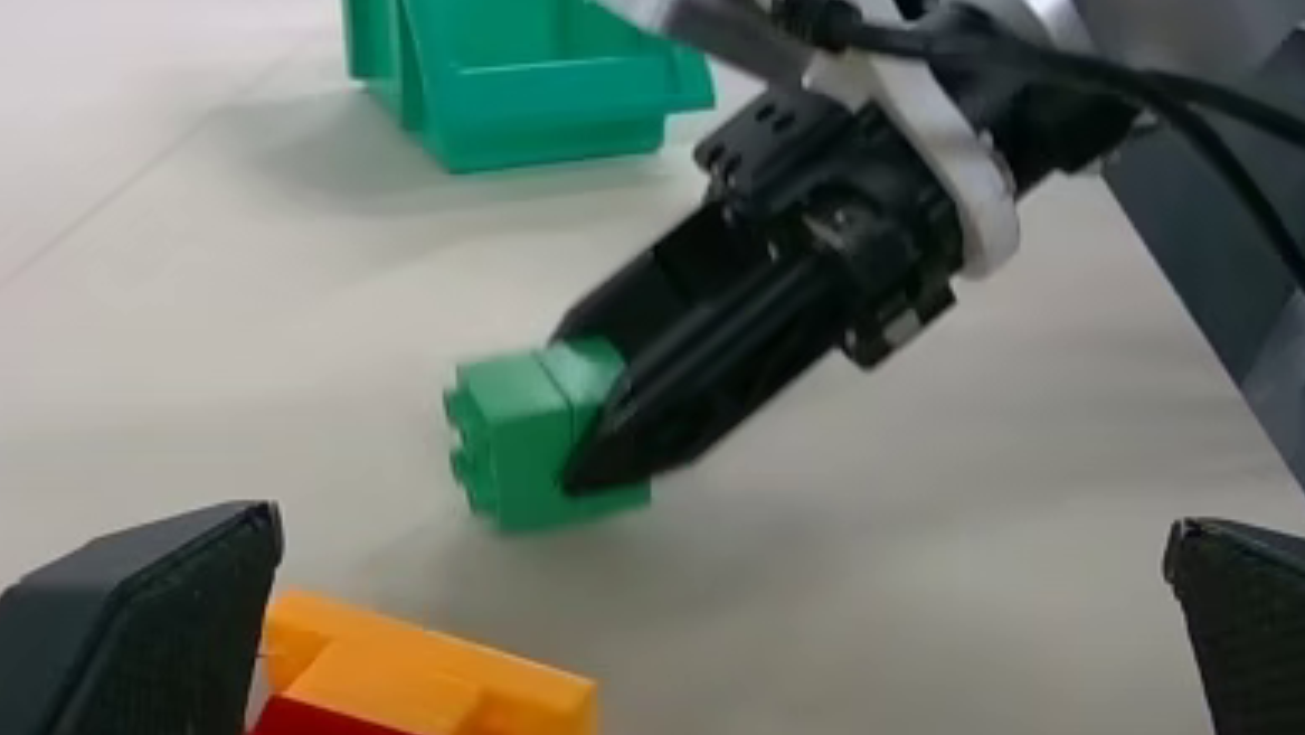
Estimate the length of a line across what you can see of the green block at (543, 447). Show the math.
Physical span ≈ 4.2 cm
Edges: (522, 349), (561, 529)
Span in pixels = √((561 − 522)² + (529 − 349)²) = 184 px
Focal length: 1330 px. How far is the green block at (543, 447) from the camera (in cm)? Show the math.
Distance = focal length × physical span ÷ span in pixels = 1330 × 4.2 ÷ 184 = 30.4 cm
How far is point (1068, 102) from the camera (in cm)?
28.8
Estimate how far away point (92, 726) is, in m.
0.069
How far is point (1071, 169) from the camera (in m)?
0.303
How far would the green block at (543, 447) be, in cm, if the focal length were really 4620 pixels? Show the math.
Distance = focal length × physical span ÷ span in pixels = 4620 × 4.2 ÷ 184 = 105.5 cm
